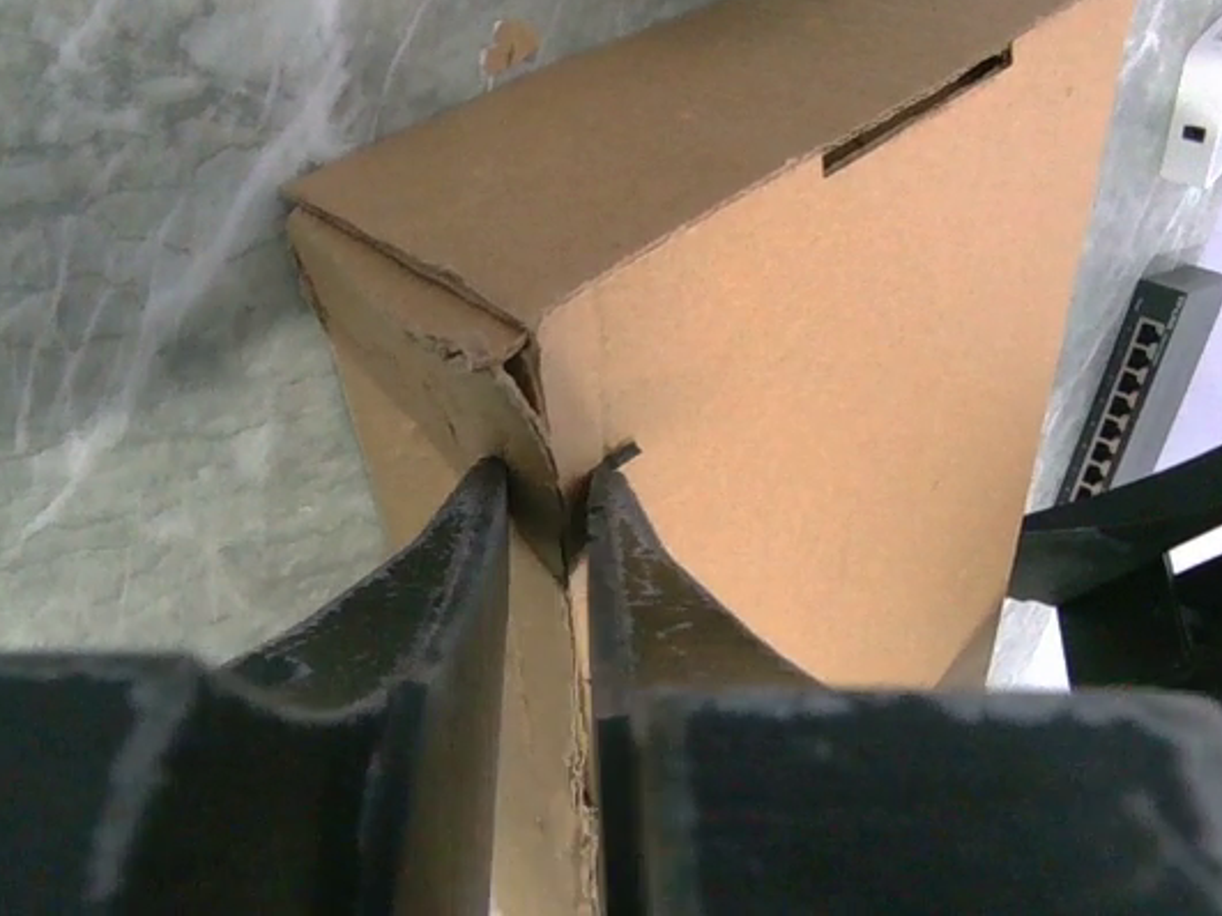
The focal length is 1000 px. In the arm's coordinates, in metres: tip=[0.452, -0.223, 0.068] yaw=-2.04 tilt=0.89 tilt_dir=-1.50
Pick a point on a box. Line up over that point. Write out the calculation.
Box: pixel (709, 254)
Spot straight below the gripper: (401, 399)
Gap right in the image ≈ 0.023 m
Gap up in the image ≈ 0.033 m
Image right, in the arm's axes = (cos(yaw), sin(yaw)) = (cos(-2.04), sin(-2.04)) = (-0.452, -0.892)
Image up, in the arm's axes = (-sin(yaw), cos(yaw)) = (0.892, -0.452)
Move = gap right · image right + gap up · image up = 0.023 · (-0.452, -0.892) + 0.033 · (0.892, -0.452) = (0.019, -0.035) m
Target = tip + move = (0.452, -0.223) + (0.019, -0.035) = (0.471, -0.258) m
Distance to move = √(0.019² + (-0.035)²) = 0.040 m
Lined up to begin with (within 0.02 m)? 0.040 ≥ 0.02, so no
